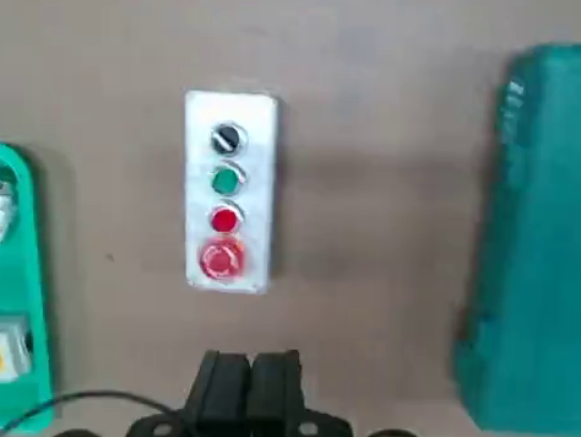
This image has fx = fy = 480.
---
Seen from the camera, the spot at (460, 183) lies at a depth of 0.450 meters.
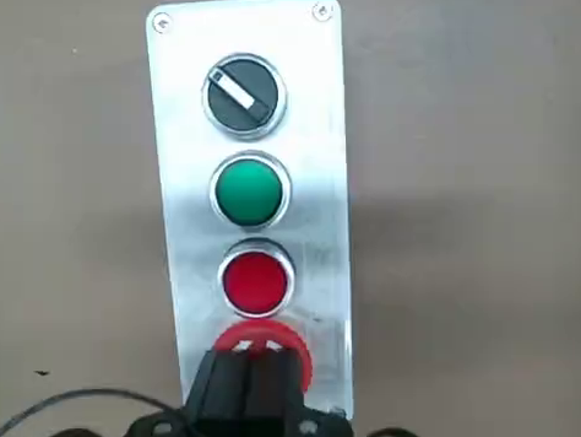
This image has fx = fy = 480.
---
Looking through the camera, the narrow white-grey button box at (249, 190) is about 0.171 meters away.
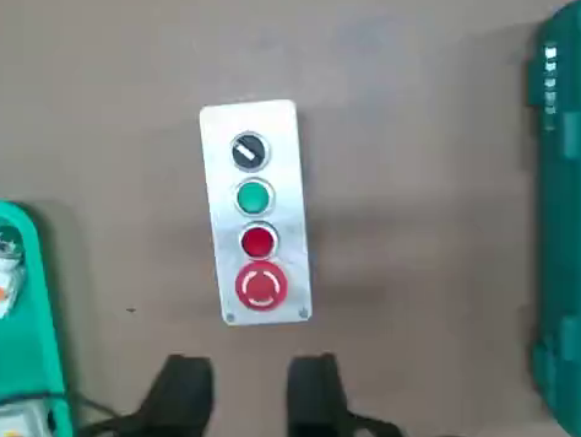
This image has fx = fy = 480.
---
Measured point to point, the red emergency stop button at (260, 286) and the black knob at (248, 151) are 0.099 meters apart.
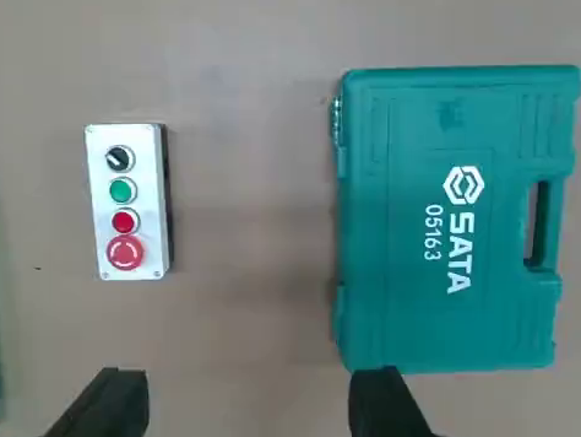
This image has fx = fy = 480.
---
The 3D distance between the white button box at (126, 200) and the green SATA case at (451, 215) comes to 0.350 meters.
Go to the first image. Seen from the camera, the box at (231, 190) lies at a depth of 0.390 meters.
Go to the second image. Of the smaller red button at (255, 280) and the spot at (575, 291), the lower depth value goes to the smaller red button at (255, 280).
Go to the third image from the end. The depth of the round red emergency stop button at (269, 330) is 0.173 meters.
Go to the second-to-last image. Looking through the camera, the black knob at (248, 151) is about 0.337 meters away.
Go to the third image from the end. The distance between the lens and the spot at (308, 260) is 0.182 meters.
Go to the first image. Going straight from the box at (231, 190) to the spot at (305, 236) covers 0.114 meters.
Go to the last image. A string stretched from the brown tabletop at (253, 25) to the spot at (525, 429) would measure 0.642 meters.
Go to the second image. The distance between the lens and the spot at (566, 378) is 0.256 meters.
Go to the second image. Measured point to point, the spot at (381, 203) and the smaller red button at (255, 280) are 0.098 meters apart.
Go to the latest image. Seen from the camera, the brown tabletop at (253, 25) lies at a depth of 0.538 meters.
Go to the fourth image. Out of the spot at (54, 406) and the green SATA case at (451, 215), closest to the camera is the green SATA case at (451, 215).
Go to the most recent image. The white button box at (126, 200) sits 0.499 meters from the camera.
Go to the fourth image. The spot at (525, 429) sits 0.656 meters from the camera.
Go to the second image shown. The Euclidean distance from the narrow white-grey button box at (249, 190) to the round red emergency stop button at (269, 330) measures 0.052 meters.
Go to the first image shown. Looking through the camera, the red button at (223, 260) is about 0.401 meters away.
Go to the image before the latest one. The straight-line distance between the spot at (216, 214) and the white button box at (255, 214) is 0.031 meters.
